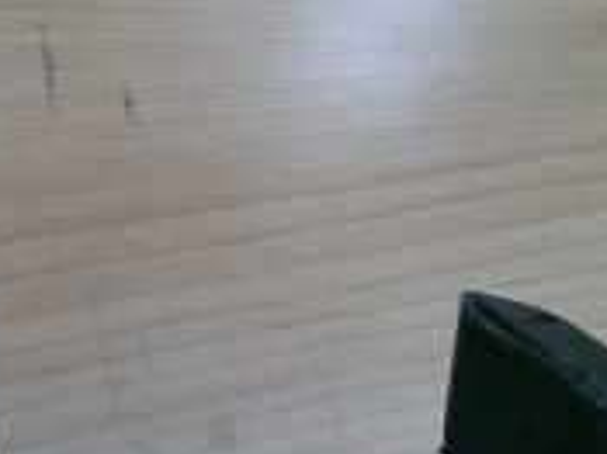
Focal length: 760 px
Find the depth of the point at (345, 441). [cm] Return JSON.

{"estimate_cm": 16.3}

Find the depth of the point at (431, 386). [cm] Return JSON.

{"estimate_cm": 17.8}

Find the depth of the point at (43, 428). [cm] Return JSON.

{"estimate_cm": 14.7}

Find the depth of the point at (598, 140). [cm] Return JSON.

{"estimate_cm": 24.7}

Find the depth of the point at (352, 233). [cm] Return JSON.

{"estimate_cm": 20.1}

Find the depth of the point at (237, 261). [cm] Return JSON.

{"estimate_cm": 18.7}

